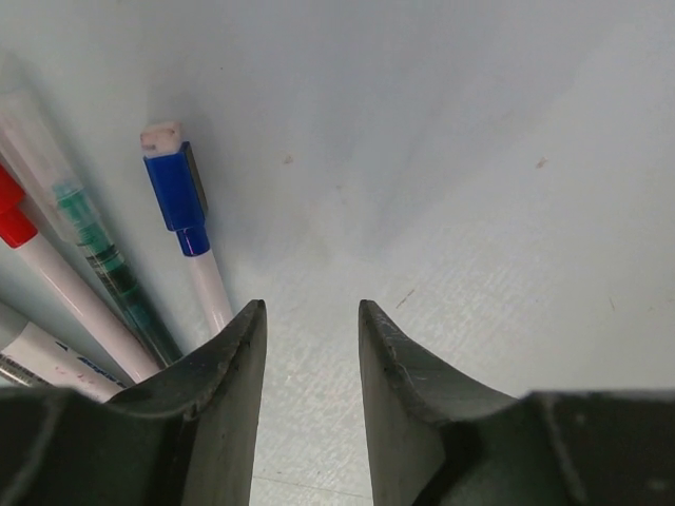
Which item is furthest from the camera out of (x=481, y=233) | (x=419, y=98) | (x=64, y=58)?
(x=481, y=233)

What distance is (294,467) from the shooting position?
207 millimetres

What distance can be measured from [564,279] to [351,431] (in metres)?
0.110

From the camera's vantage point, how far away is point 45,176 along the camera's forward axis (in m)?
0.124

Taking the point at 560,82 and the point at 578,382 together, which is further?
the point at 578,382

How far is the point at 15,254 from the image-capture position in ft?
0.460

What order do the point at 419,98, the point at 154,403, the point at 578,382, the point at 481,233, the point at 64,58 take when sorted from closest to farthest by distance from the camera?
the point at 154,403
the point at 64,58
the point at 419,98
the point at 481,233
the point at 578,382

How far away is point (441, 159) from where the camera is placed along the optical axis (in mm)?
150

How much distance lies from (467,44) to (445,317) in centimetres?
9.8

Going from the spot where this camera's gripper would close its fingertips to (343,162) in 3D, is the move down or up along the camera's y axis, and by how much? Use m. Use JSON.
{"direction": "up", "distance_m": 0.047}

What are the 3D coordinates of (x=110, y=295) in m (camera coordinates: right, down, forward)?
(-0.074, 0.014, 0.145)

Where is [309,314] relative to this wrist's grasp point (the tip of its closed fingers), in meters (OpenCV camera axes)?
(-0.002, 0.005, 0.020)

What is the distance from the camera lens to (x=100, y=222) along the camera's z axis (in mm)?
137

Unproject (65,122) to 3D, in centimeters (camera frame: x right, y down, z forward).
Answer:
(-7.8, -3.7, 12.6)

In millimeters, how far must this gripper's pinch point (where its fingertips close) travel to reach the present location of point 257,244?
28

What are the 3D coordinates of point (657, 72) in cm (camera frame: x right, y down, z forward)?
(10.3, -5.8, 14.8)

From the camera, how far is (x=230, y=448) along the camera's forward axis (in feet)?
0.272

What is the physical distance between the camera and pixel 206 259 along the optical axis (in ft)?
0.474

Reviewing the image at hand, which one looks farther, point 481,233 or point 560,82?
point 481,233

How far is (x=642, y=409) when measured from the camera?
3.5cm

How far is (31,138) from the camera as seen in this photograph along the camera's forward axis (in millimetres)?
120

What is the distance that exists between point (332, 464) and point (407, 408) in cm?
15.9

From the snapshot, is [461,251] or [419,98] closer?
[419,98]

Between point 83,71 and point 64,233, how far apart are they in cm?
4.8

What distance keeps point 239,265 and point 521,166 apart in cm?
10.2

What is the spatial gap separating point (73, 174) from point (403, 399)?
114 mm

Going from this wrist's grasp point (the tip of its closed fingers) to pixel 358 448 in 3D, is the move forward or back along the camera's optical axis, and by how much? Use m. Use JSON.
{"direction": "forward", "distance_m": 0.058}
